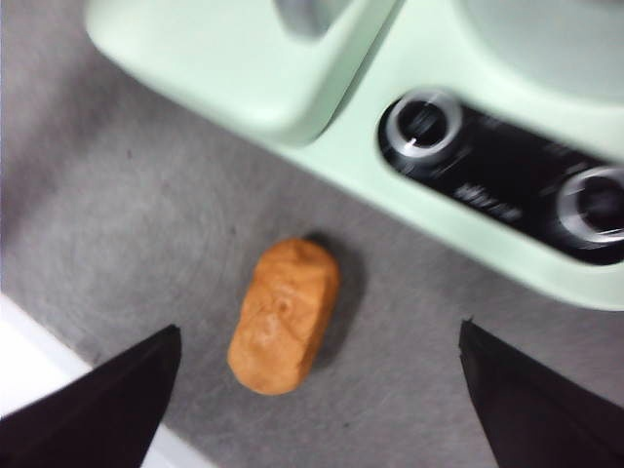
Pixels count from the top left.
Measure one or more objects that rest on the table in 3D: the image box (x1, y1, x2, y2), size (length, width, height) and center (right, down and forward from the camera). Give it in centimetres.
1. orange toy bread: [227, 239, 339, 395], [8.8, 4.8, 5.0], [-1.1, 4.9, 27.0] cm

